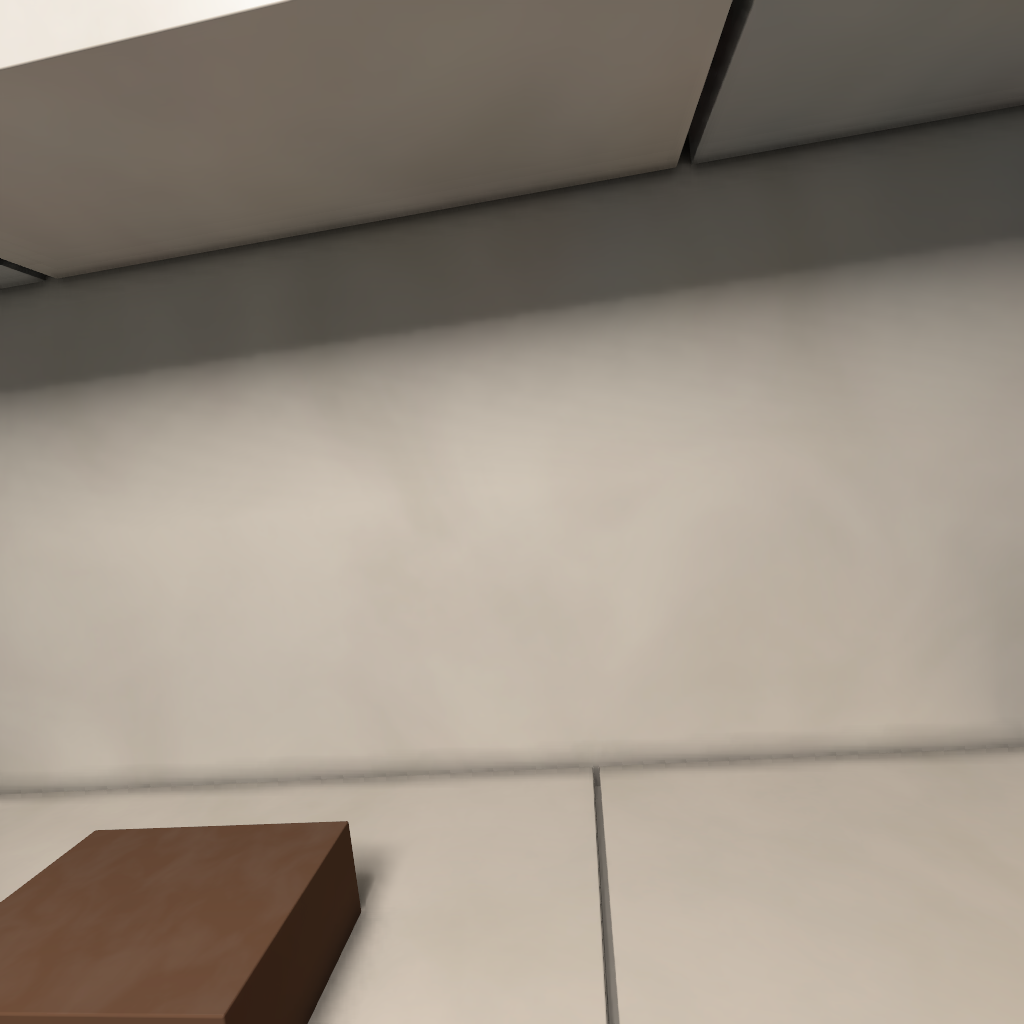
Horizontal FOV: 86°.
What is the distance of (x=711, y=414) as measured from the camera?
797 millimetres

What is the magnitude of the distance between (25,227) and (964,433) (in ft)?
4.328

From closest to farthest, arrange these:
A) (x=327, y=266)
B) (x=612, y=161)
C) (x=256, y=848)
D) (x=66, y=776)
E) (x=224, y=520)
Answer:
(x=256, y=848) → (x=612, y=161) → (x=327, y=266) → (x=224, y=520) → (x=66, y=776)

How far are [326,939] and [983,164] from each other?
4.015ft

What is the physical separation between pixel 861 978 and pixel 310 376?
0.966 meters

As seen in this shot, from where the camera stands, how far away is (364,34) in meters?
0.486

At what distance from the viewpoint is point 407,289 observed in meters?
0.833

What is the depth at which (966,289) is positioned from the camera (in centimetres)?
74.4

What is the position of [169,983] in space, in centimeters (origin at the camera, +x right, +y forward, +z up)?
(-26.9, 42.6, -37.0)

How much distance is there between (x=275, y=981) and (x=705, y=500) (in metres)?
0.727

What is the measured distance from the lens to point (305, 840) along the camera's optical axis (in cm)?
58.4

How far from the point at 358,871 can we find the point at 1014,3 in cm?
119.0

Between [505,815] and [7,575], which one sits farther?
[7,575]

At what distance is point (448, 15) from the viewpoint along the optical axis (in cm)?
47.7

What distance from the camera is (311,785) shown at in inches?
35.52

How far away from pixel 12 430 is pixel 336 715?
0.740 m

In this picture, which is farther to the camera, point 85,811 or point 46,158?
point 85,811

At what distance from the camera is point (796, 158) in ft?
2.477

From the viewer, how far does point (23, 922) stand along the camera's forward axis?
1.675ft

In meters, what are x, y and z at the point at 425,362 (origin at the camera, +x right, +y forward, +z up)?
(-0.134, 0.839, 0.231)

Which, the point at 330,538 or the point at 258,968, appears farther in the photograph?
the point at 330,538

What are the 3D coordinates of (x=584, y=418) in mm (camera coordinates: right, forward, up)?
(109, 818, 141)

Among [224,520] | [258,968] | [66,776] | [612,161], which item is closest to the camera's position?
[258,968]
